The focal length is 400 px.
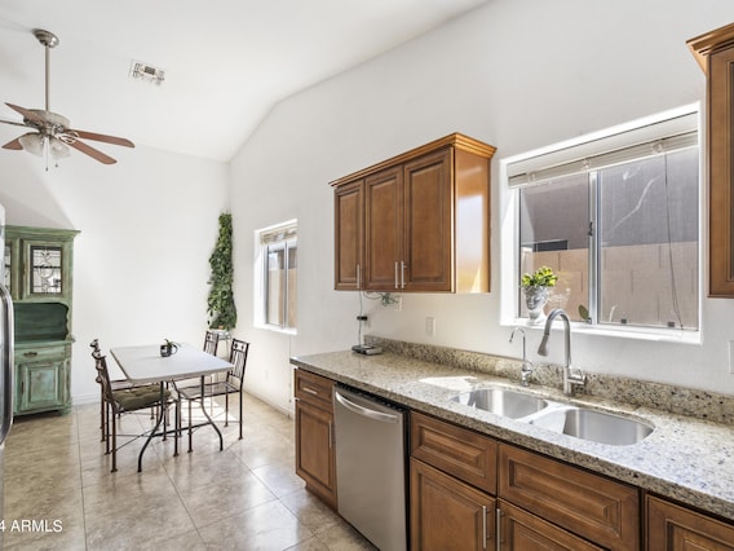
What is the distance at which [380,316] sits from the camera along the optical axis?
317 cm

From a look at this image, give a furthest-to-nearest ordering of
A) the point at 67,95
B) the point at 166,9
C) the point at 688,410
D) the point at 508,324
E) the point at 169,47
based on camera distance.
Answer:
the point at 67,95 > the point at 169,47 > the point at 166,9 > the point at 508,324 > the point at 688,410

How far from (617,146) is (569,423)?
133cm

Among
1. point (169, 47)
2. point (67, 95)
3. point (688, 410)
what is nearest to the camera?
point (688, 410)

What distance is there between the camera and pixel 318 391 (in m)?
2.60

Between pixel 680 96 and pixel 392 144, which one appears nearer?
pixel 680 96

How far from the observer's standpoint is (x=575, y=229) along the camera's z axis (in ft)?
6.92

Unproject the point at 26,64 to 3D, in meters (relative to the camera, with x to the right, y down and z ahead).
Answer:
(-3.22, -2.00, 3.91)

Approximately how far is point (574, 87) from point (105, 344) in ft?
18.8

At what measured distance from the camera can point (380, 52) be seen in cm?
319

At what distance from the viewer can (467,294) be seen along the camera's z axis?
2409 mm

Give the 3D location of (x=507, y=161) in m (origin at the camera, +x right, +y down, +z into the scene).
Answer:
(0.82, -0.67, 2.29)

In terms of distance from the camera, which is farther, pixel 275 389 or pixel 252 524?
pixel 275 389

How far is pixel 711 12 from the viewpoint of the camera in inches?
59.6

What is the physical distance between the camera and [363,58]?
3331 millimetres

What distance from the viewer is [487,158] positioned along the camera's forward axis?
2.30m

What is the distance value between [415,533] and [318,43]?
3.44m

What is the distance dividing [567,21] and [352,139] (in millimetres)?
1891

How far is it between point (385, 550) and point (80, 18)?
4335 millimetres

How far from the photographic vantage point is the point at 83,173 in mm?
5078

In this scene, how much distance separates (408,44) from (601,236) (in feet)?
6.59

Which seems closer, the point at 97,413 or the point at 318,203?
the point at 318,203

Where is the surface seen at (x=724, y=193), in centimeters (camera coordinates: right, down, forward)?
(112, -26, 119)
